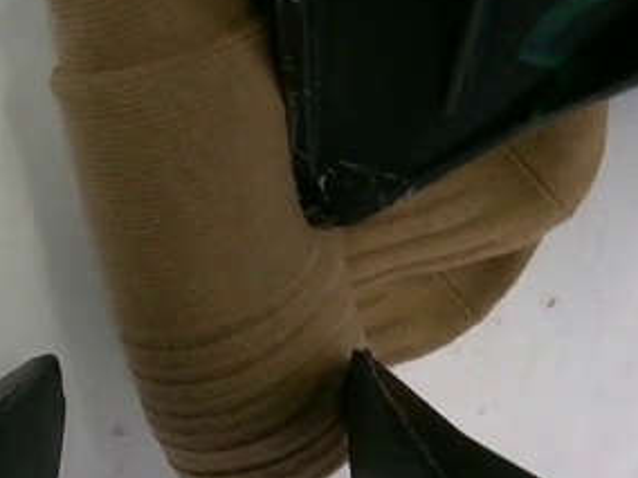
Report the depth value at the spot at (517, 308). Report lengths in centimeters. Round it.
20

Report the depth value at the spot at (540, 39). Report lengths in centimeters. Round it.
12

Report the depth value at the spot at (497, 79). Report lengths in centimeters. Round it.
12

